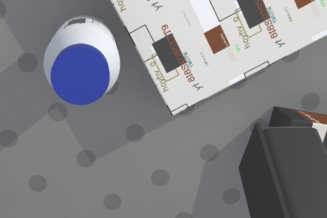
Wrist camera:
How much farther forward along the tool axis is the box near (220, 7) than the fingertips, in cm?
17.0 cm.
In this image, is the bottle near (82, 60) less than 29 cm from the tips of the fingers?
Yes.
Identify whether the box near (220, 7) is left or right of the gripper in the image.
Right.
